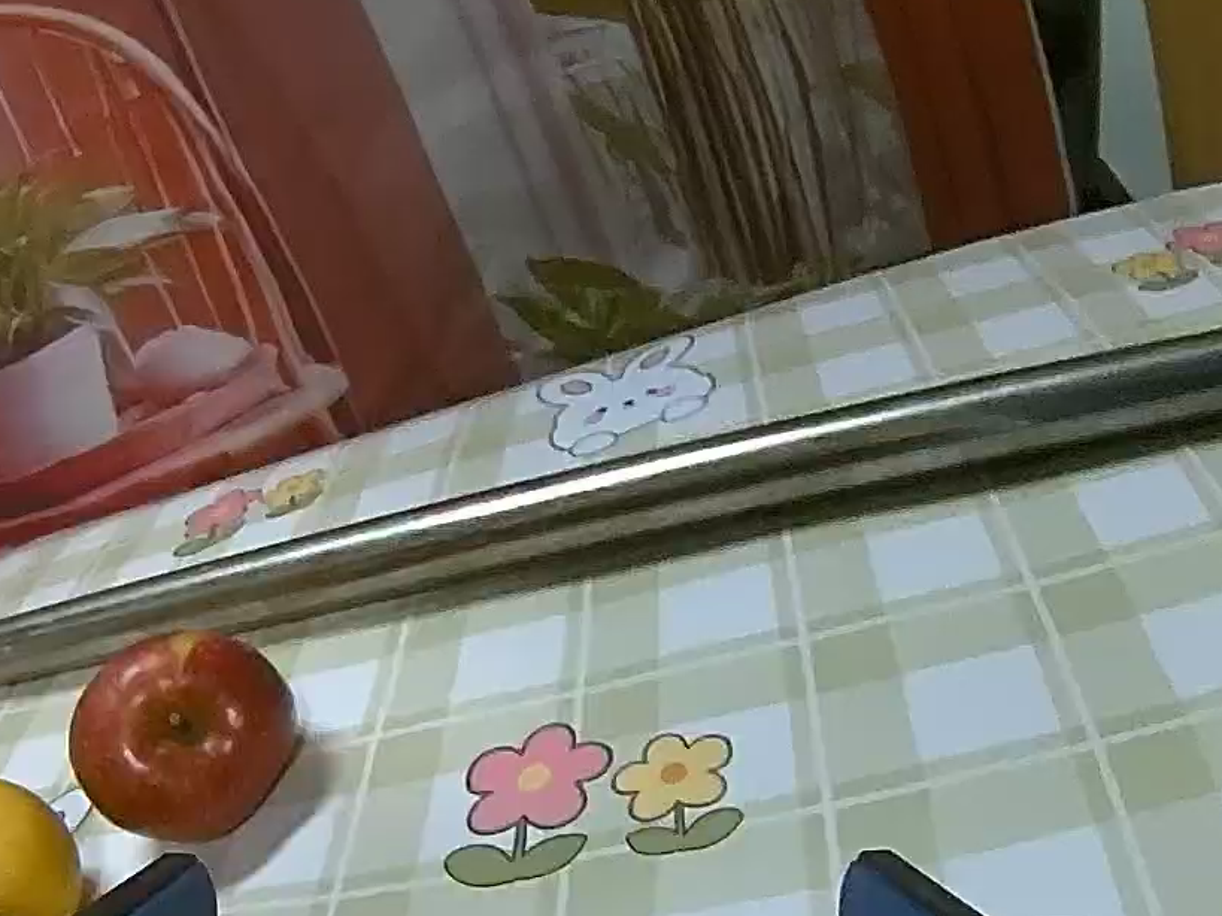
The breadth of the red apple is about 6.1 centimetres.
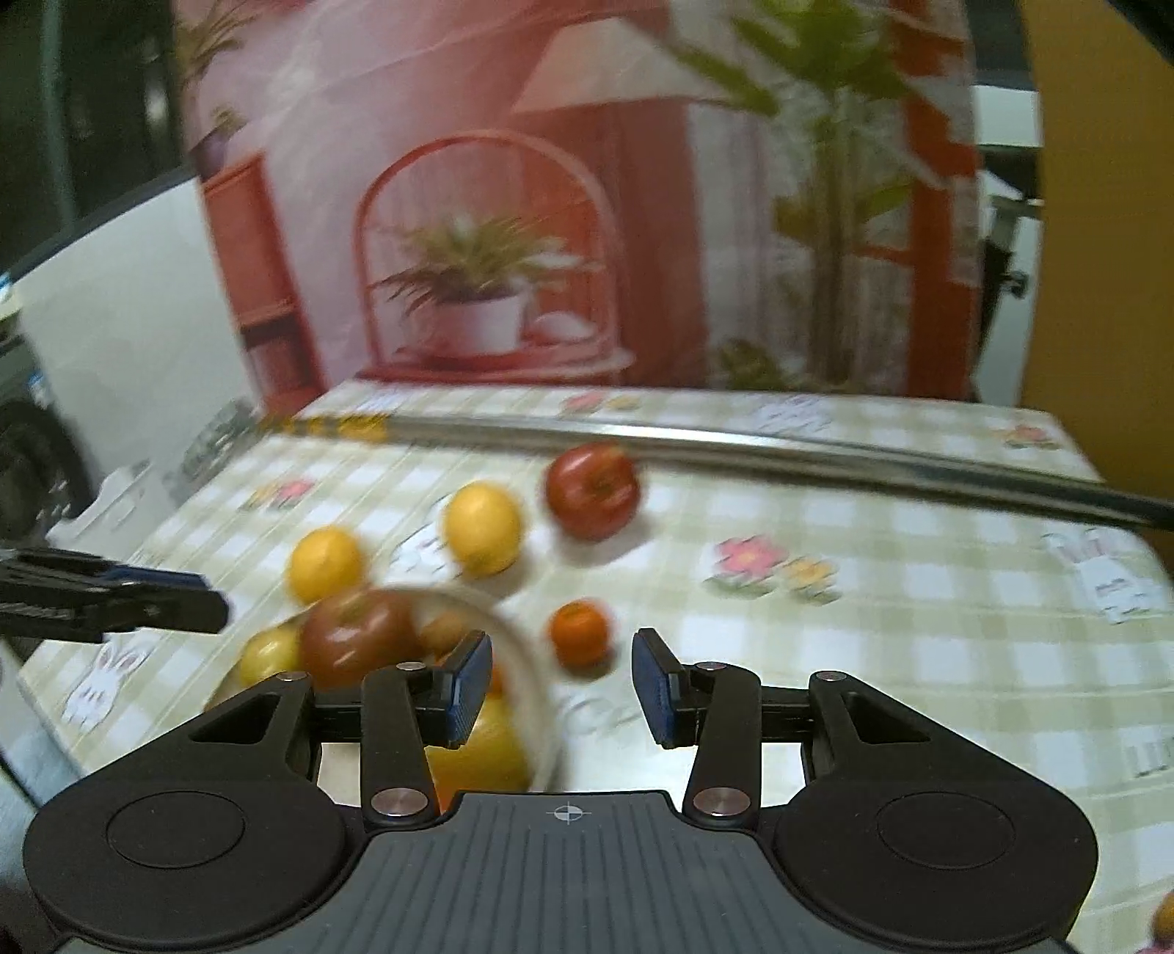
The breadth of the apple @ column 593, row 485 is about 6.0 centimetres.
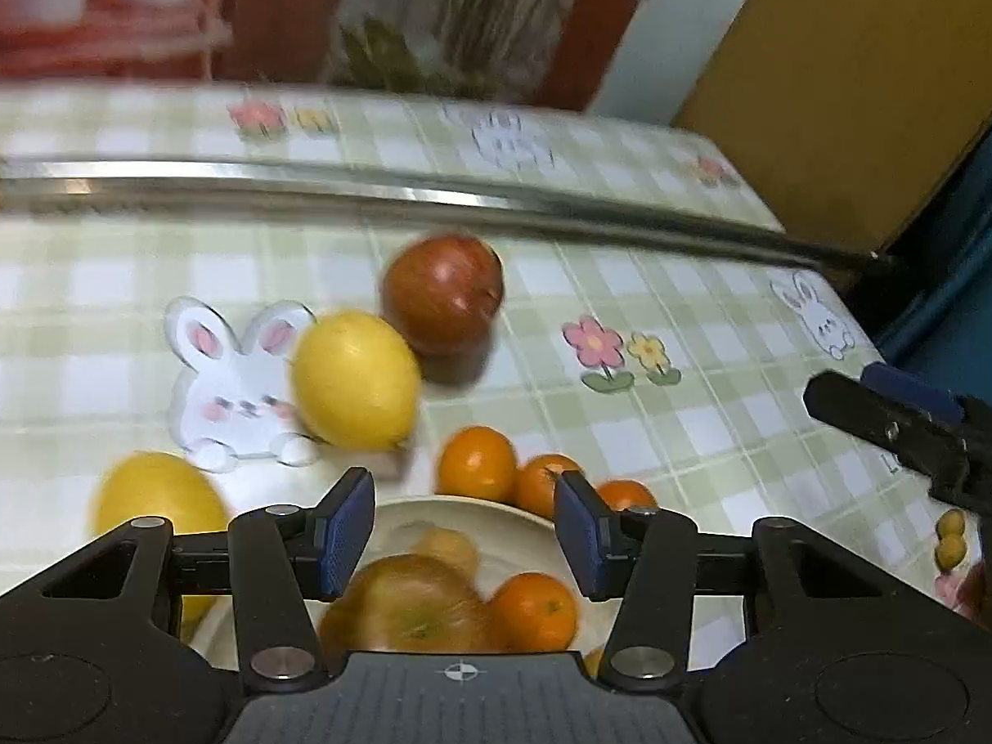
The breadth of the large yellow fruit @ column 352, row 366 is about 5.1 centimetres.
